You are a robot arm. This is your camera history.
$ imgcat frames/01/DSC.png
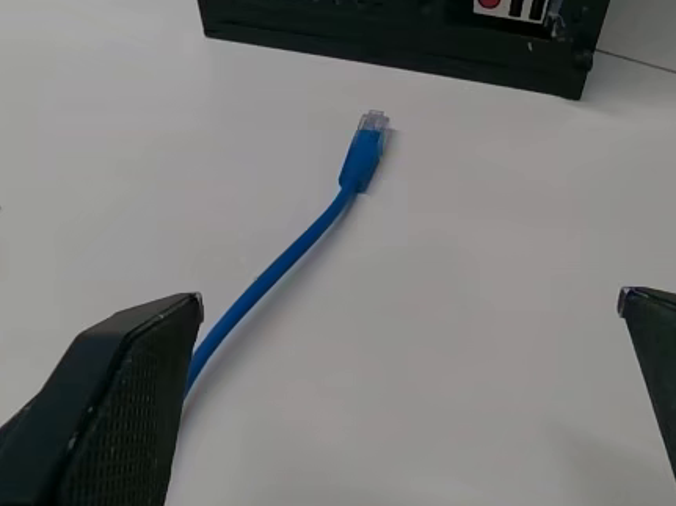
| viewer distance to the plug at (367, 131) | 25.3 centimeters. |
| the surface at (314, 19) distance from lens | 29.3 centimeters. |
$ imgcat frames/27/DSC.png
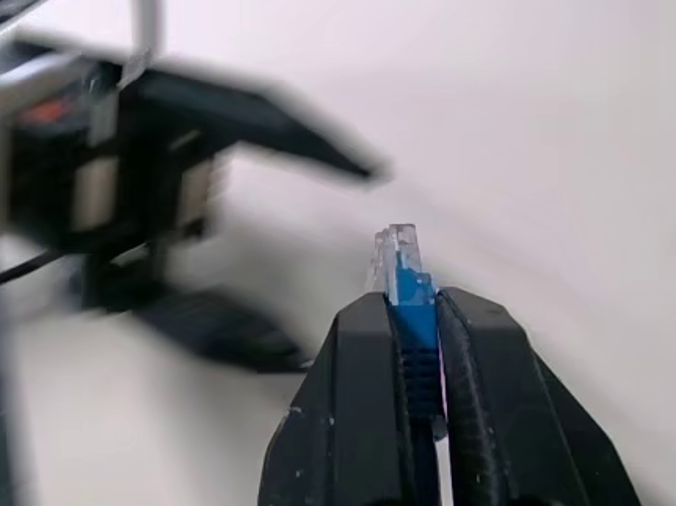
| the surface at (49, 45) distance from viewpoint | 20.5 centimeters. |
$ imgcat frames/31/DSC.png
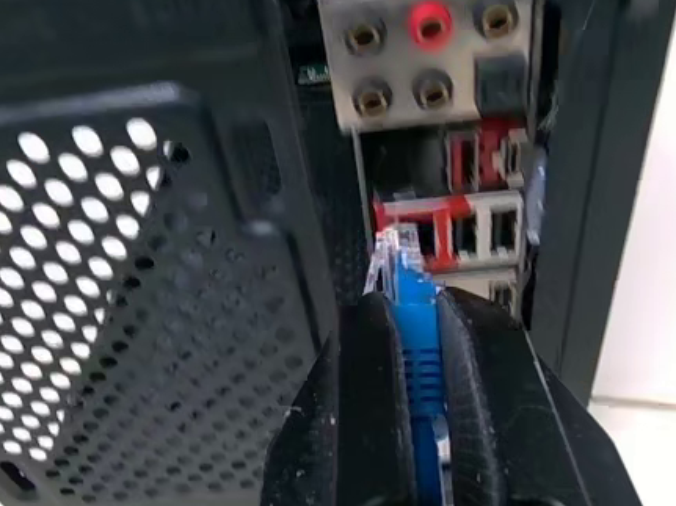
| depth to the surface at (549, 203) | 12.3 centimeters. |
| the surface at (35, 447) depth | 18.1 centimeters. |
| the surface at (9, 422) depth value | 17.3 centimeters. |
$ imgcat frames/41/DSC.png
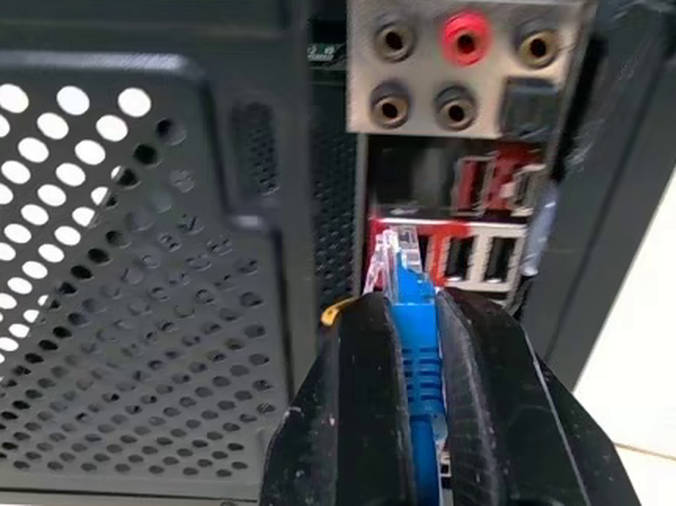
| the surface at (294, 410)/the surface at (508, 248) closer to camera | The surface at (294, 410). |
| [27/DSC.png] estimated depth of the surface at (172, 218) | 18.6 centimeters. |
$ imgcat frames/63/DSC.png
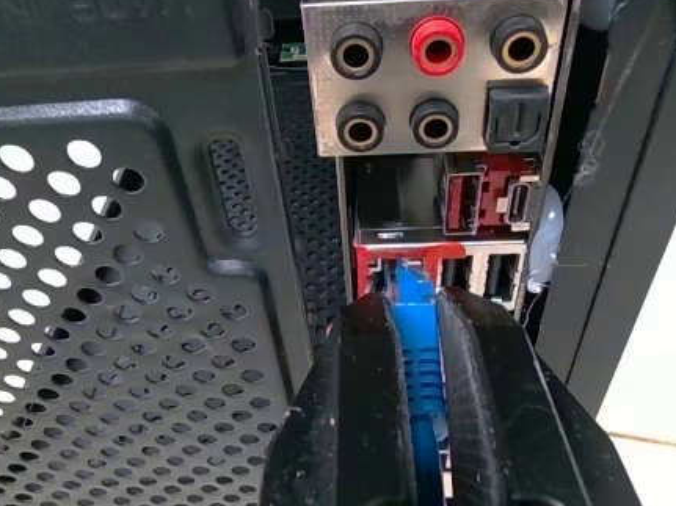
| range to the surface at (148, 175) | 9.8 centimeters. |
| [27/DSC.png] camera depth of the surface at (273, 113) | 17.1 centimeters. |
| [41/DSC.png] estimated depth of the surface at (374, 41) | 10.0 centimeters. |
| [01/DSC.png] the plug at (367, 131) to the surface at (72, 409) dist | 20.3 centimeters. |
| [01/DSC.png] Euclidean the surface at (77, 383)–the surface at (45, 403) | 0.4 centimeters. |
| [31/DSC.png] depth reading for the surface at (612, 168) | 11.6 centimeters. |
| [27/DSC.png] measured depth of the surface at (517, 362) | 7.2 centimeters. |
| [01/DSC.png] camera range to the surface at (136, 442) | 7.4 centimeters. |
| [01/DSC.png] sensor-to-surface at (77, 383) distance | 6.9 centimeters. |
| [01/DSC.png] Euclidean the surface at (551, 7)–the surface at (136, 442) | 24.6 centimeters. |
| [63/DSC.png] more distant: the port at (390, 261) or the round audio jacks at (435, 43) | The port. |
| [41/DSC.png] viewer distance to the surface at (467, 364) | 7.3 centimeters. |
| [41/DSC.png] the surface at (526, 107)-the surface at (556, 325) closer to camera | The surface at (526, 107). |
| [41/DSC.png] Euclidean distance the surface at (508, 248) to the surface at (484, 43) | 4.5 centimeters. |
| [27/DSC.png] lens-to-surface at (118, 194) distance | 17.9 centimeters. |
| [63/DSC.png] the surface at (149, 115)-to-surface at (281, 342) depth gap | 3.6 centimeters. |
